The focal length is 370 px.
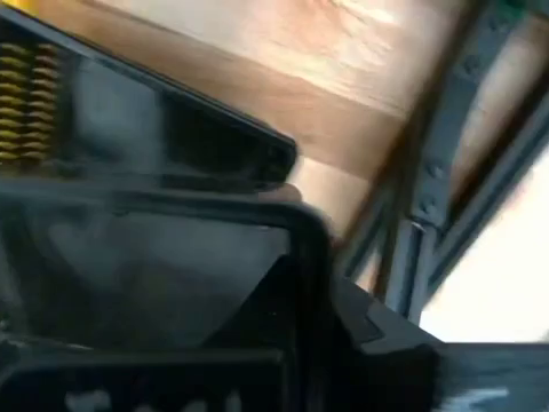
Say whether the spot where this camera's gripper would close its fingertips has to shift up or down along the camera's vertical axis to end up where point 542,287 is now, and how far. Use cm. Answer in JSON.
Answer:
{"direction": "down", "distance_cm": 4.7}

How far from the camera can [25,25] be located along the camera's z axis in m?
0.169

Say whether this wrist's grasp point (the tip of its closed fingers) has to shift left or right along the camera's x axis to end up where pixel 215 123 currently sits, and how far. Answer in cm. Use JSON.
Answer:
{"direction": "left", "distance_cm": 4.3}

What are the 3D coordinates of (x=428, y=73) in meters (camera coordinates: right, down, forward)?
(0.092, -0.079, 0.222)

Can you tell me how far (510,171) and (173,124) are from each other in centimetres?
21.5

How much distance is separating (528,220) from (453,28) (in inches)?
5.76

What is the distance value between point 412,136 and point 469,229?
9.1 cm

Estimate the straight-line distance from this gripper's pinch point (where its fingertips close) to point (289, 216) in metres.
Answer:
0.035

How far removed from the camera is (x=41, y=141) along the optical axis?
0.730ft

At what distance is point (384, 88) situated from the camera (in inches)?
8.95

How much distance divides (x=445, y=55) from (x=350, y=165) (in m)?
0.085

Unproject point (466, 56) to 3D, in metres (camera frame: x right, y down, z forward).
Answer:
(0.100, -0.078, 0.193)

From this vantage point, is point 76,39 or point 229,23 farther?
point 229,23

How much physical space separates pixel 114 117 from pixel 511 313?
0.341 meters

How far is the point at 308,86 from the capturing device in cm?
22.8

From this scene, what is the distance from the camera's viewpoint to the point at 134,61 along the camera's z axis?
22.2 cm

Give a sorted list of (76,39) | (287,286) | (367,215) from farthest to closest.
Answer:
(367,215)
(76,39)
(287,286)

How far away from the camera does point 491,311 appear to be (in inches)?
12.20

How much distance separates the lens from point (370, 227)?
0.264m

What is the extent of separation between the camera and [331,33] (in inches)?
8.38

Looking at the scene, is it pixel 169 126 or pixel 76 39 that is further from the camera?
pixel 169 126

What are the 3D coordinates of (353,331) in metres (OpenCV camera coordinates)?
(0.013, 0.021, 0.063)

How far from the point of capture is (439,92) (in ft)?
0.663

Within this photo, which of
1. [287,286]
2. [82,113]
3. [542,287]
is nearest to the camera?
[287,286]

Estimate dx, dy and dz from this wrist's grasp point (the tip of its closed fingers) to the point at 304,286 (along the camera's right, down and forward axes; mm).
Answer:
(0, 0, -24)

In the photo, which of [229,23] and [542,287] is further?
[542,287]

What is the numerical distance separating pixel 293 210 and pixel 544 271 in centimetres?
29.7
